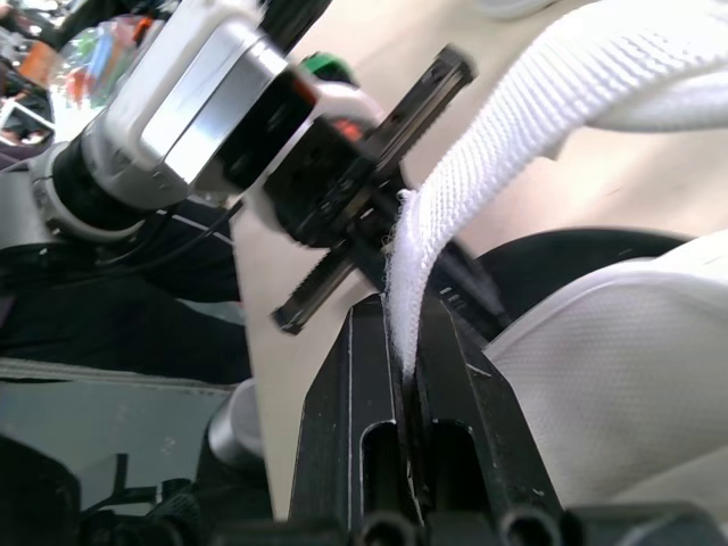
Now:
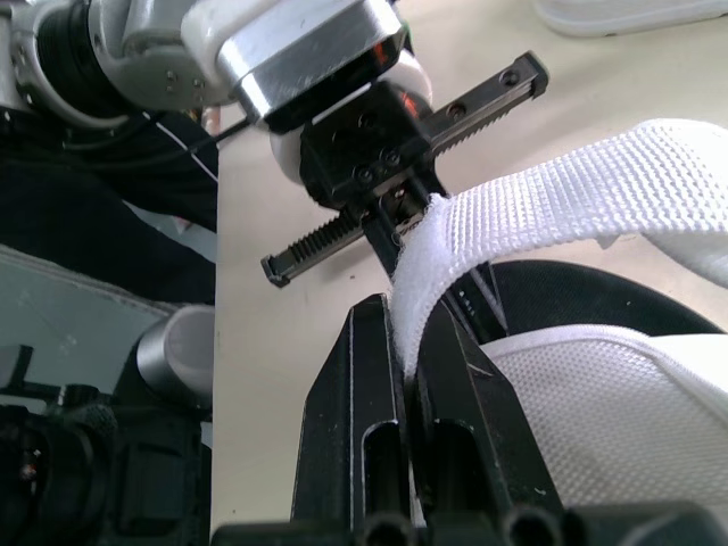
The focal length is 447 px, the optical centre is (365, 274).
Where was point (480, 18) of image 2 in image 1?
[429, 33]
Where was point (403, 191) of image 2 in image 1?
[371, 210]
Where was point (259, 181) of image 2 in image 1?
[270, 244]
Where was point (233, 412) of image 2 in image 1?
[288, 469]
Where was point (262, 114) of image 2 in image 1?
[189, 177]
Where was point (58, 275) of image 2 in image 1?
[137, 382]
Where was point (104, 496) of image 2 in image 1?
out of view
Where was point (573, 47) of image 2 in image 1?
[518, 27]
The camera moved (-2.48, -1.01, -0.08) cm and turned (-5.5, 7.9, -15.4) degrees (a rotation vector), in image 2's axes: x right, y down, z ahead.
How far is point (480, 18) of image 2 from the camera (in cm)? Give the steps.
Same point in image 1: (429, 33)
Lens distortion: small
With the camera's turn undone = (429, 33) rotated by (5.5, -7.9, 15.4) degrees = (439, 0)
Shift in x = 439 - 480 = -41 px
Pixels from centre = 439 - 365 = 74 px
Depth = (focal length * move right - pixels from centre * move ahead) / shift = (447 * (-2.48) - 74 * (-0.08)) / (-41) = (-1108.56 - (-5.92)) / (-41) = -1102.64 / (-41) = 26.9 cm
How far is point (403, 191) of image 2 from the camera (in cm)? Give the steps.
Same point in image 1: (371, 210)
Lens distortion: small
With the camera's turn undone = (371, 210) rotated by (5.5, -7.9, 15.4) degrees = (332, 161)
Shift in x = 332 - 403 = -71 px
Pixels from centre = 332 - 365 = -33 px
Depth = (focal length * move right - pixels from centre * move ahead) / shift = (447 * (-2.48) - (-33) * (-0.08)) / (-71) = (-1108.56 - 2.64) / (-71) = -1111.2 / (-71) = 15.7 cm
